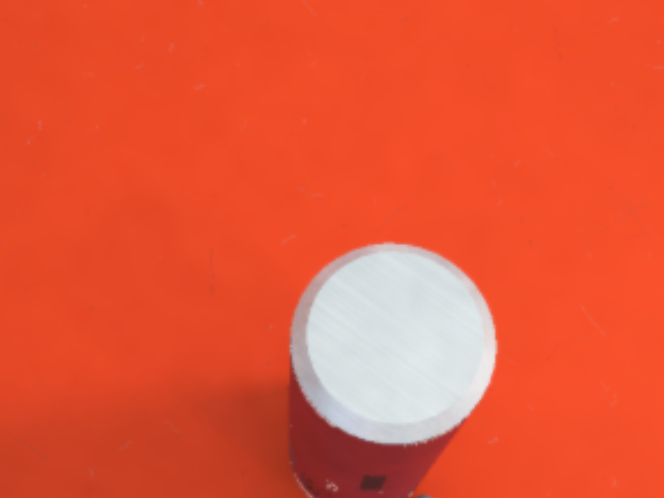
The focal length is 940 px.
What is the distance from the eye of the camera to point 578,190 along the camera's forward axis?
0.409 meters

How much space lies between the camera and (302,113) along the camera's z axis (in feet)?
1.373

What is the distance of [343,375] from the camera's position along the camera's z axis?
0.770ft

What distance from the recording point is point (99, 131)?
41.0 cm

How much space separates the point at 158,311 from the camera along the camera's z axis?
1.247ft

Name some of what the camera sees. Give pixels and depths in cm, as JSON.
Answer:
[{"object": "can", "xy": [382, 373], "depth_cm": 23.5}]

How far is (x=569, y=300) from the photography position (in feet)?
1.275

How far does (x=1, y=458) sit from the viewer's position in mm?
357
